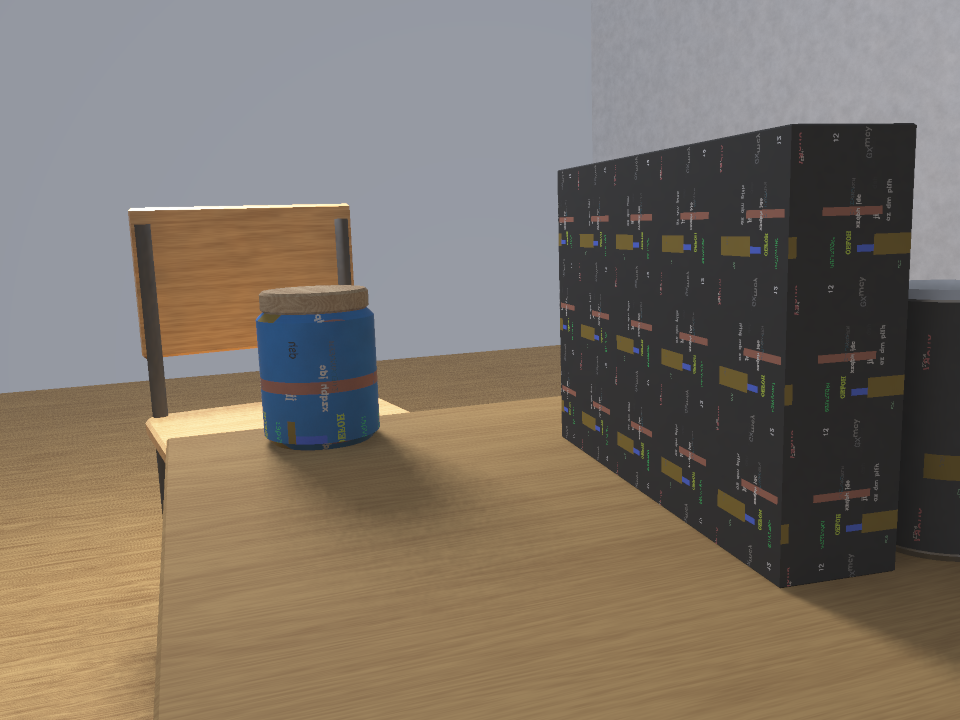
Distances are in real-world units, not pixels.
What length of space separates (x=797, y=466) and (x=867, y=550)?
0.179 ft

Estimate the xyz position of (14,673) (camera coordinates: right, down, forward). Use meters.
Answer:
(-0.870, 0.586, 1.576)

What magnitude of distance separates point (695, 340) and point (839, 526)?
10.7cm

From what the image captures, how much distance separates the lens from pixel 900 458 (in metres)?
0.380

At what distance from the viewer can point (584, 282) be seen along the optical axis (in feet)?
1.804

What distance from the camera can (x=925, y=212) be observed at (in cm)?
371.1

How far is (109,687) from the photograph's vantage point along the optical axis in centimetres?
151.7

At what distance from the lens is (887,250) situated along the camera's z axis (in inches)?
13.56

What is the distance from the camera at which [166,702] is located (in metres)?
0.286

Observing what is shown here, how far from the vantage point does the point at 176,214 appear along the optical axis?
156.8 centimetres

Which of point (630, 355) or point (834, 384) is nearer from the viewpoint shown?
point (834, 384)

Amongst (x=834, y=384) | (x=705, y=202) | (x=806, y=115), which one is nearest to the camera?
(x=834, y=384)

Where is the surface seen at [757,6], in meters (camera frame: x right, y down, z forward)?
(1.452, -1.849, 4.410)

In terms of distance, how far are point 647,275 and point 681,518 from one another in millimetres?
131

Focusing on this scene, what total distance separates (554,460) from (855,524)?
0.226 meters

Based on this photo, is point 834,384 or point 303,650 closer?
point 303,650

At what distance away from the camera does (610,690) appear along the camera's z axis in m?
0.284
